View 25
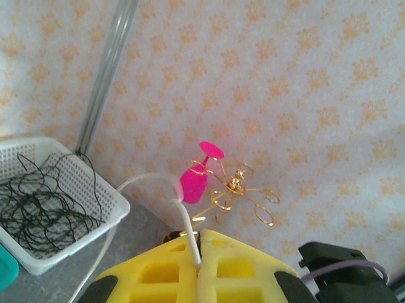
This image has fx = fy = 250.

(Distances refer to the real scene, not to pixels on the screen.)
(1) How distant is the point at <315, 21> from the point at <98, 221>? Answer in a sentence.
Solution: It comes to 72.8 centimeters.
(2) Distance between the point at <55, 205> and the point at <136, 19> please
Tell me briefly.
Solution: Looks like 56.9 centimeters.
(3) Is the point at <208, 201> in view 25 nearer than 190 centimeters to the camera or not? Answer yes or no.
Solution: yes
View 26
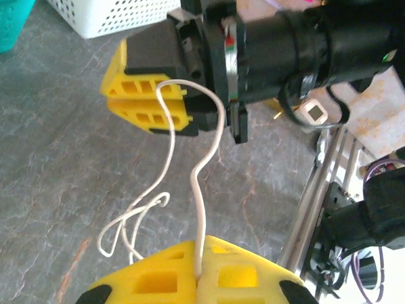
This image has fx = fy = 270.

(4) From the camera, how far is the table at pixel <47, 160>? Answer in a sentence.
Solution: It's about 25.8 centimeters away.
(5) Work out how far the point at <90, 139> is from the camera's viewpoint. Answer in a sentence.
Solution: The depth is 29.3 centimeters.
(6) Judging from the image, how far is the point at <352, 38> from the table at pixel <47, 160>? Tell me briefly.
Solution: Close to 27.5 centimeters.
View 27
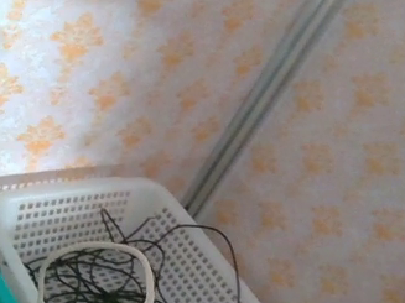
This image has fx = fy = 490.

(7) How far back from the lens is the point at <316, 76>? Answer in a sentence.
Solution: It's 72.9 centimeters away.
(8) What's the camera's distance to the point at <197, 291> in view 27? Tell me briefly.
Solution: Approximately 62.3 centimeters.
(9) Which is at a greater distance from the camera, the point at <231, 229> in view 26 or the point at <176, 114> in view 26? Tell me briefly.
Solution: Looks like the point at <231, 229> in view 26.
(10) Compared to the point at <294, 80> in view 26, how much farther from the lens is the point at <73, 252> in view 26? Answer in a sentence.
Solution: The gap is 6.1 centimeters.
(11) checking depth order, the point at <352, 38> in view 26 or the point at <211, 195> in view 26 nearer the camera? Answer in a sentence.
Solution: The point at <352, 38> in view 26 is closer.
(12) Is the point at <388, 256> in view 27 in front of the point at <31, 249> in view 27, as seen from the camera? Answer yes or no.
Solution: no
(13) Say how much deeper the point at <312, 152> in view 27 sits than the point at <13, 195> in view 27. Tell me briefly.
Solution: Roughly 20.9 centimeters.
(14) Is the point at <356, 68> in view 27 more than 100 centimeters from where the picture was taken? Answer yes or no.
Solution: no
